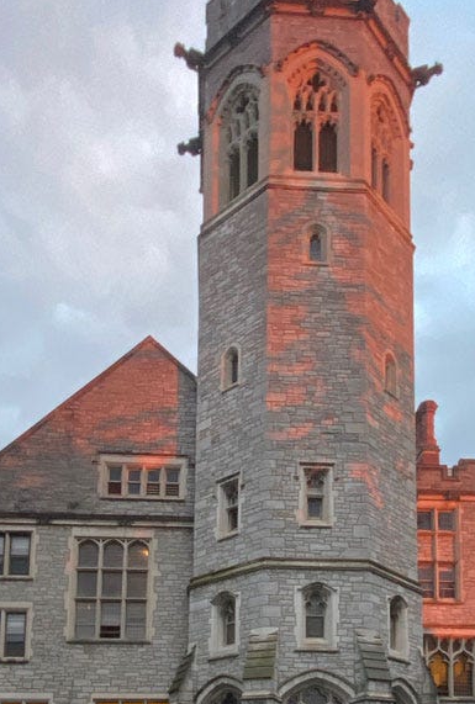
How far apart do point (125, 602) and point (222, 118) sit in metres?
13.5

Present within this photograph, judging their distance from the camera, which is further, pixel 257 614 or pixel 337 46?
pixel 337 46

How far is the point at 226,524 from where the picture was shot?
30272mm

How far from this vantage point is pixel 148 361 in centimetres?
3463

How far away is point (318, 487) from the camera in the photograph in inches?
1155

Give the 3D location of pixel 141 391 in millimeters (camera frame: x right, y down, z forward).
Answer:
(-2612, 1072, 34201)

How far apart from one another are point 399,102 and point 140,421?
37.8ft

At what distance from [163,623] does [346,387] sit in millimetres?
7611

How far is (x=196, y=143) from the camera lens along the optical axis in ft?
126

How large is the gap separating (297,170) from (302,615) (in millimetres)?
11677

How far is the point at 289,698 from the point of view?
27.1 metres

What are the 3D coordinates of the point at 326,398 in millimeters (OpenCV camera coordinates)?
(2122, 1120, 29989)

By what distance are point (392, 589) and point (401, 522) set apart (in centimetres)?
196

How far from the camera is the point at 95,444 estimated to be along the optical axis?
33489mm

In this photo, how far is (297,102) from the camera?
33.5m

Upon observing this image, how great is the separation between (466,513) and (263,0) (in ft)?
49.6

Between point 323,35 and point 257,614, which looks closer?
point 257,614

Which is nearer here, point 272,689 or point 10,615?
point 272,689

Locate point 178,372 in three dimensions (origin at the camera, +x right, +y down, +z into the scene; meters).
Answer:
(-1.62, 0.57, 34.46)

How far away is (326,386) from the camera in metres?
30.1

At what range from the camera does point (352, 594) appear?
92.3ft
